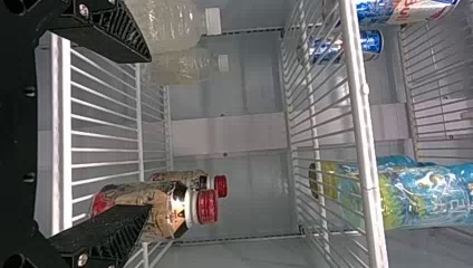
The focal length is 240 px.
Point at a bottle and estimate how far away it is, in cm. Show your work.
Pixel: (184, 209)
Opposite edges: (153, 182), (156, 240)
Span in pixels = √((156 − 153)² + (240 − 182)²) = 58 px
True span ≈ 6.2 cm
Distance from the camera = focal length × true span / span in pixels = 240 × 6.2 / 58 = 25.7 cm
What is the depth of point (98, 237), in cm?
12.3
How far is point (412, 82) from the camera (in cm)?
54.4
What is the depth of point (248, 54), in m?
0.59
